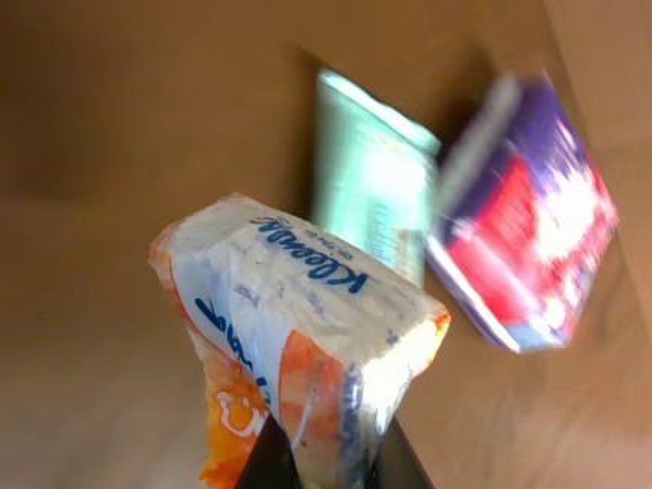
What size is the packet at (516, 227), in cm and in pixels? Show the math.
True size ≈ 14.1 cm
Endpoints: (478, 326), (562, 110)
Apparent size = √((562 − 478)² + (326 − 110)²) = 232 px
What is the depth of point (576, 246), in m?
0.298
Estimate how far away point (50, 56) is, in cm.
18.6
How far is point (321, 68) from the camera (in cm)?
26.1
